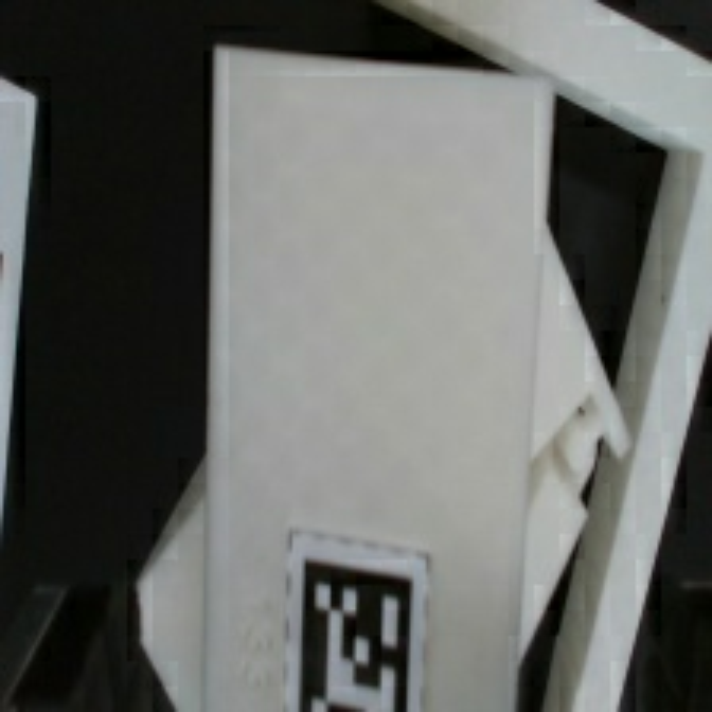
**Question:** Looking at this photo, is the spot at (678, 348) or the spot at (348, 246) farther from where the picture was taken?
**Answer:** spot at (678, 348)

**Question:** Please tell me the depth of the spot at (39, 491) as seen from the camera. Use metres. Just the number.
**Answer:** 0.279

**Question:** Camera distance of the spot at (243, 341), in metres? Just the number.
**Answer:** 0.090

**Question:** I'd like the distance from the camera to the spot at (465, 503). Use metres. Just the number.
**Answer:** 0.089

